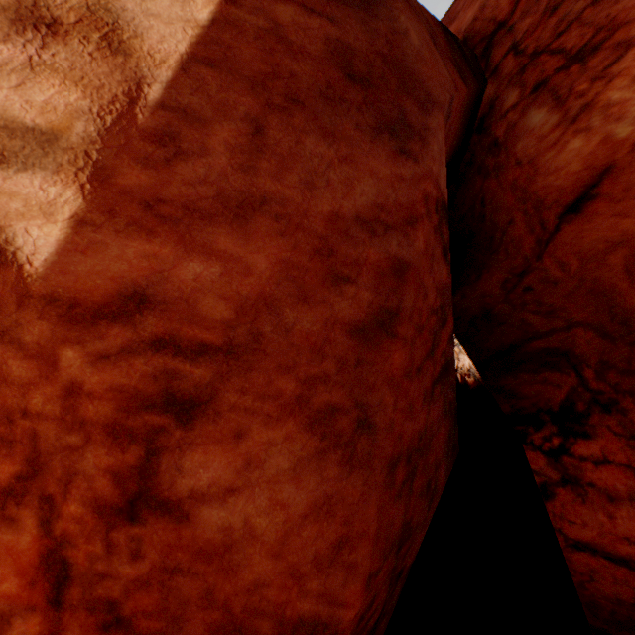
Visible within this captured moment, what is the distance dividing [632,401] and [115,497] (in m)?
4.74

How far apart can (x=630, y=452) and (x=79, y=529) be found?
4955 millimetres

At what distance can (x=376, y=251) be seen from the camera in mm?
2053

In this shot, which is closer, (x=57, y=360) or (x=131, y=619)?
(x=57, y=360)

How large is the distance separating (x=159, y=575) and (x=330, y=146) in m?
2.59

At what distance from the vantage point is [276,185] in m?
1.88

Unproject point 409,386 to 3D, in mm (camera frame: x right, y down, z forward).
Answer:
(650, 488, 2248)

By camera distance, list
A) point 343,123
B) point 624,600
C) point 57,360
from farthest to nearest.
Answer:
point 624,600 > point 343,123 > point 57,360

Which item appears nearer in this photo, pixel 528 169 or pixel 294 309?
pixel 294 309

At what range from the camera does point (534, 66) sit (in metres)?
3.77

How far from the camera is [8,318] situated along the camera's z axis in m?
1.47

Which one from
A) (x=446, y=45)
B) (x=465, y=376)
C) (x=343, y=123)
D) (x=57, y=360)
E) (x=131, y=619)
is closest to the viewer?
(x=57, y=360)

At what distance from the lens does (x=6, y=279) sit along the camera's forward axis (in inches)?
57.3

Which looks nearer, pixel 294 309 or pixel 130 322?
pixel 130 322

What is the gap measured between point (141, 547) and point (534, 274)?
4.81m

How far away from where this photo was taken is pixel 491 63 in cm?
432

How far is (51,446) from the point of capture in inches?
59.0

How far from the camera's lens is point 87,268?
1.54 meters

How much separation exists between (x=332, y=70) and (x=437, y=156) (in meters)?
0.92

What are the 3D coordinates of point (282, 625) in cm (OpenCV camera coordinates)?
(-20, 172, 178)

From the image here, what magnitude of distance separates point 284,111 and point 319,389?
67.6 inches

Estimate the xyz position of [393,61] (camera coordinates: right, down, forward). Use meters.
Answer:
(0.54, -1.83, 2.26)

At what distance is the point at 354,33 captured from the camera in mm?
2215
